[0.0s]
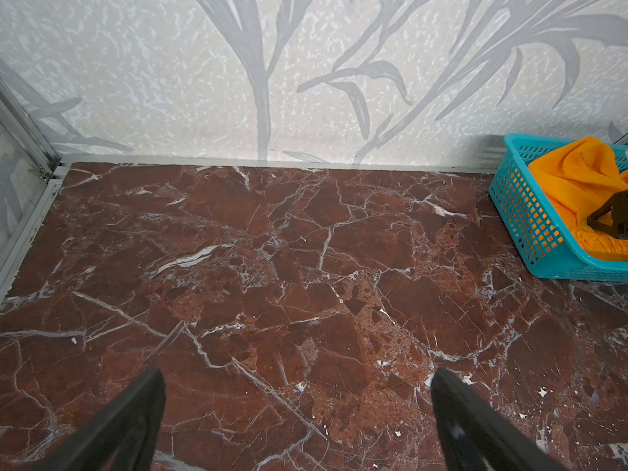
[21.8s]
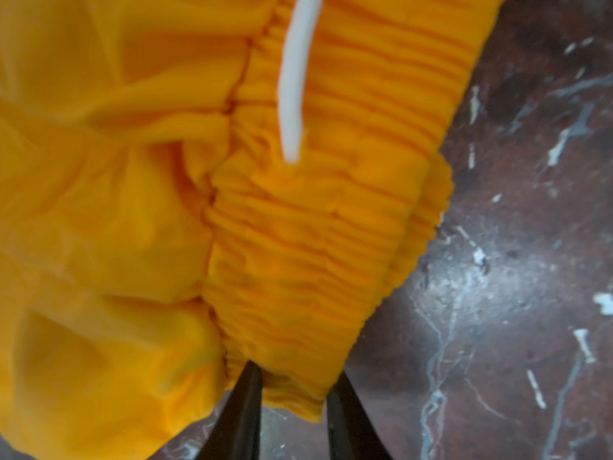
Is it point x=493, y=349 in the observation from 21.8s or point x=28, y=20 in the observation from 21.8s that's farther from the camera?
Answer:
Point x=493, y=349 in the observation from 21.8s
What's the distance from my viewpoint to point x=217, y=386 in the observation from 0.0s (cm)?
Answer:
30.8 cm
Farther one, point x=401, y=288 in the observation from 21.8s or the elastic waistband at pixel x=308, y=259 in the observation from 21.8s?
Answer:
Point x=401, y=288 in the observation from 21.8s
